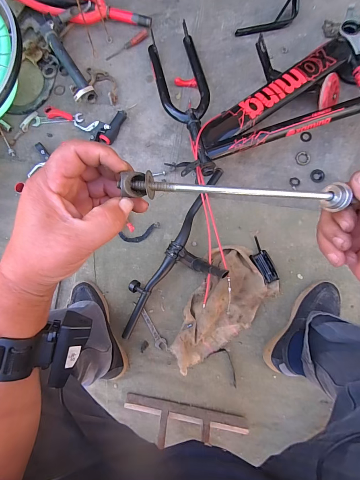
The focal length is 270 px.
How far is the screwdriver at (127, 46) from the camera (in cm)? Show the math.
Opposite edges: (107, 60), (147, 30)
Actual size across the view ~ 15.0 cm
Size in pixels = sqrt((147 - 107)**2 + (60 - 30)**2) = 50 px
Distance = focal length * actual size / size in pixels = 270 * 15.0 / 50 = 81.0 cm
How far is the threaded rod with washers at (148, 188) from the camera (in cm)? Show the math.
Opposite edges: (117, 183), (354, 198)
Actual size across the view ~ 20.5 cm
Size in pixels = sqrt((354 - 117)**2 + (198 - 183)**2) = 237 px
Distance = focal length * actual size / size in pixels = 270 * 20.5 / 237 = 23.4 cm
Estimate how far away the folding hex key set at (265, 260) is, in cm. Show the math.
Opposite edges: (254, 238), (279, 278)
Actual size across the view ~ 12.9 cm
Size in pixels = sqrt((279 - 254)**2 + (278 - 238)**2) = 47 px
Distance = focal length * actual size / size in pixels = 270 * 12.9 / 47 = 74.1 cm
